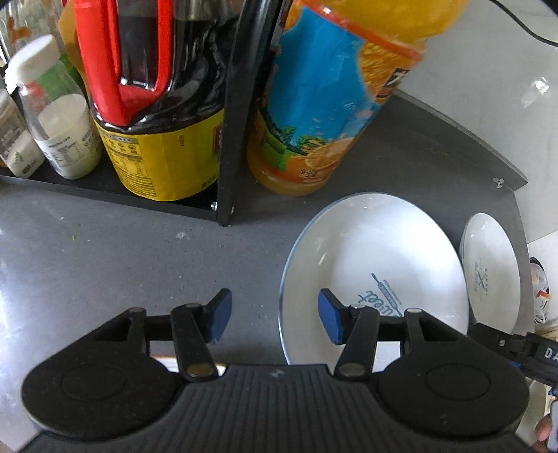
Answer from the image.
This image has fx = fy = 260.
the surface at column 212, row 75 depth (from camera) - 107 millimetres
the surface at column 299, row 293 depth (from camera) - 182 millimetres
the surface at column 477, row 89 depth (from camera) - 237 millimetres
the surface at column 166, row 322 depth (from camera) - 88 millimetres
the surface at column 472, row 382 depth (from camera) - 44 millimetres
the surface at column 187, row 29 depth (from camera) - 84 millimetres
